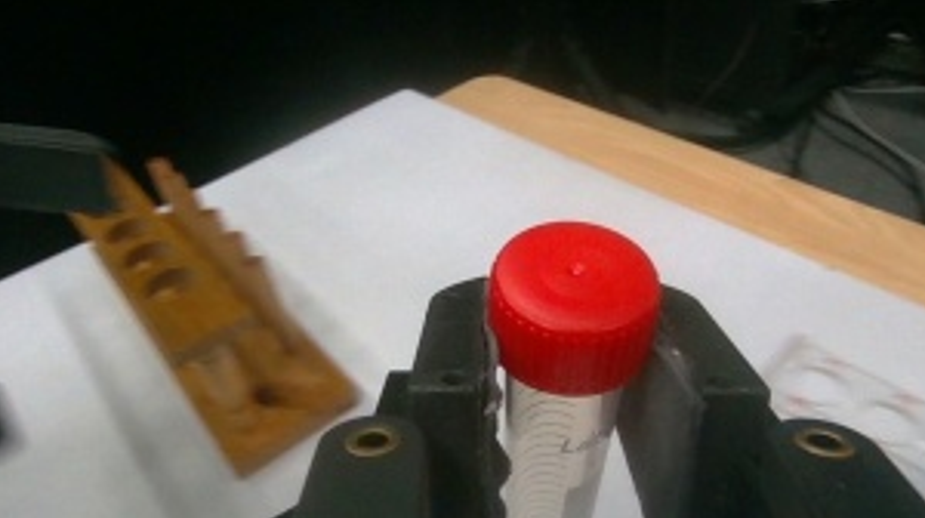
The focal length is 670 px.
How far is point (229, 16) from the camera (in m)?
1.059
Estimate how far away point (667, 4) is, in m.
1.397
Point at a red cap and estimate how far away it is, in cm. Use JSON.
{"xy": [571, 279], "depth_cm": 8.0}
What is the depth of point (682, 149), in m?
0.518
